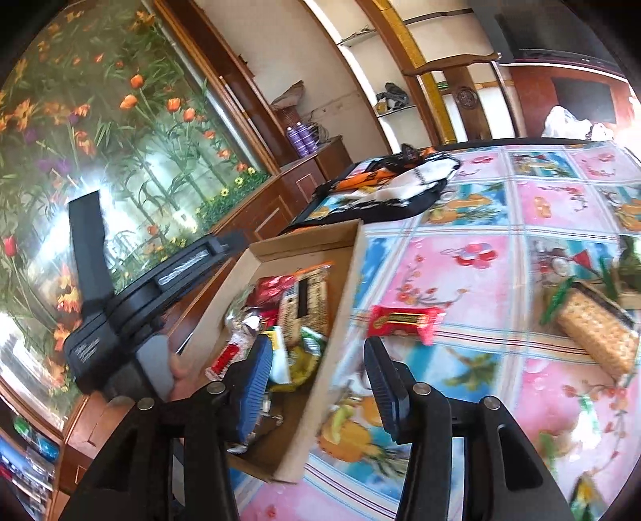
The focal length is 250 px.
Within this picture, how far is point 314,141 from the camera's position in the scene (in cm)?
140.8

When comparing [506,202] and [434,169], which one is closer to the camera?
[506,202]

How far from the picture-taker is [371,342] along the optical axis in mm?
106

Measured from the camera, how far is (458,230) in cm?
26.2

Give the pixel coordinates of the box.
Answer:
[345,289]

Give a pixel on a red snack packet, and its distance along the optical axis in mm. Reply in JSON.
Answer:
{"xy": [405, 323], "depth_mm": 192}

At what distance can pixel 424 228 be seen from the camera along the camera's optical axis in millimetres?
300

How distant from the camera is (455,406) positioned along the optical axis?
65mm

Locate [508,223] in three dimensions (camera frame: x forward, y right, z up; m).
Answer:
(0.222, 0.229, 0.064)

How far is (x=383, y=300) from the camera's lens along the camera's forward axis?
0.247 meters

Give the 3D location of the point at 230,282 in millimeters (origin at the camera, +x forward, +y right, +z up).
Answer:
(369, -134, -9)

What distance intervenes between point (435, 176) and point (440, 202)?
1.97 inches

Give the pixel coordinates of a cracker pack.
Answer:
[597,333]

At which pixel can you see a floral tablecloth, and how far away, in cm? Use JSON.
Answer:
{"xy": [501, 249], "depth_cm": 20.5}

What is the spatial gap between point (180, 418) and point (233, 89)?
5.920ft

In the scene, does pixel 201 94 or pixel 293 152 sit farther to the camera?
pixel 293 152

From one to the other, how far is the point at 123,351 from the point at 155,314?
0.034 meters

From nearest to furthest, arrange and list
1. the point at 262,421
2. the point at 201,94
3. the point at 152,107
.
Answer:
the point at 262,421, the point at 152,107, the point at 201,94

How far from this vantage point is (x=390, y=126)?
1.240 m

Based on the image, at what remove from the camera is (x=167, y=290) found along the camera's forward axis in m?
0.113

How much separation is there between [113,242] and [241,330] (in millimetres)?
920
